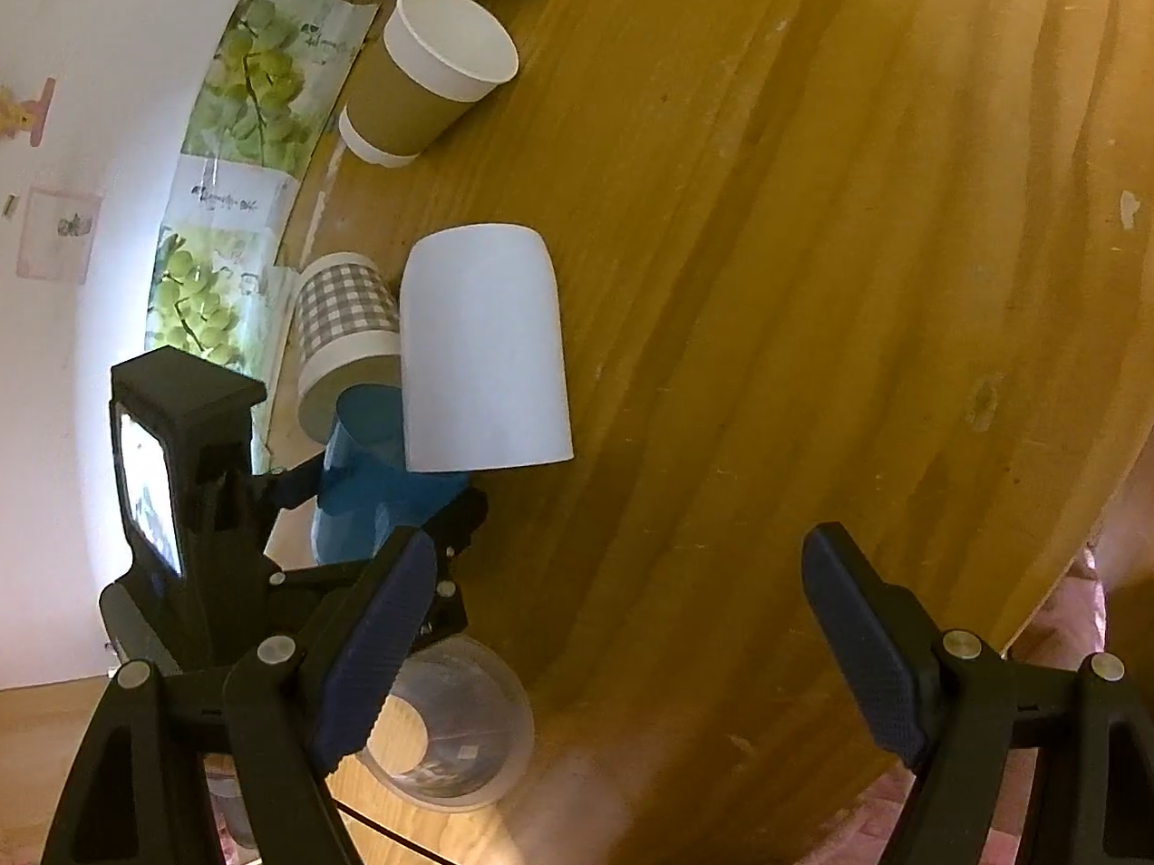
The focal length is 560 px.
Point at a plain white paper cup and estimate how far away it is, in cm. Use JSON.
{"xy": [483, 373], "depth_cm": 19.6}
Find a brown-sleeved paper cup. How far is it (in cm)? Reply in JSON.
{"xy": [442, 49], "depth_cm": 20.8}
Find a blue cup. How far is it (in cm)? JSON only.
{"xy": [367, 491], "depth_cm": 22.2}
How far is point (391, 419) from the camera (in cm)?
23.3
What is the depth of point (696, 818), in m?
0.20
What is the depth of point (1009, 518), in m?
0.14
